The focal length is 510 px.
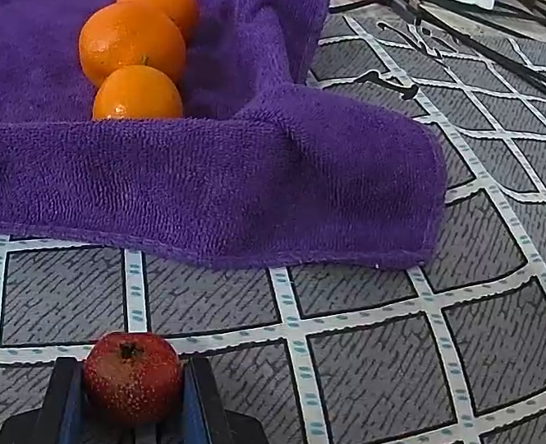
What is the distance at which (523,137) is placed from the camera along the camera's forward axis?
21.7 centimetres

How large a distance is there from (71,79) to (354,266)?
143 mm

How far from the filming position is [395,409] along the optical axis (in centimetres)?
12.4

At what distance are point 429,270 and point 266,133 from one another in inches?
2.60

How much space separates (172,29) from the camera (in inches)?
7.10

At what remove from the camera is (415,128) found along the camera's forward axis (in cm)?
15.3

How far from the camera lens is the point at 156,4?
21.0 cm

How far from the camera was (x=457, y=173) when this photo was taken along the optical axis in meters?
0.18

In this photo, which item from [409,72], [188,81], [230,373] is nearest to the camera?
[230,373]

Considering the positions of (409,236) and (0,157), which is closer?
(0,157)

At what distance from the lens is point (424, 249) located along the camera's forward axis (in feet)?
0.51

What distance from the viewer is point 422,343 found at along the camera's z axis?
137mm

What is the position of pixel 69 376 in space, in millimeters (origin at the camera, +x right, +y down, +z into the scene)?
(-43, 33, 99)

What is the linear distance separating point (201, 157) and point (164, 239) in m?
0.03

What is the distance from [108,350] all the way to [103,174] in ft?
0.17

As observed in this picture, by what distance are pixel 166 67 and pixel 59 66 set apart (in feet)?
0.22

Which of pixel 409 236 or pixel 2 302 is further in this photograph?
pixel 409 236

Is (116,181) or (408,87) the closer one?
(116,181)

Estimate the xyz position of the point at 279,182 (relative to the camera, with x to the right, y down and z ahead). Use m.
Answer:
(0.002, -0.011, 0.142)

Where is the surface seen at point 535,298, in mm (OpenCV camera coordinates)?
(84, 22, 143)

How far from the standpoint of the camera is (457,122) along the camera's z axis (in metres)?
0.21

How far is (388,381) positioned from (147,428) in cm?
6.4

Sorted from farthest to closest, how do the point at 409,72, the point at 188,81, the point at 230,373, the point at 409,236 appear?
1. the point at 409,72
2. the point at 188,81
3. the point at 409,236
4. the point at 230,373
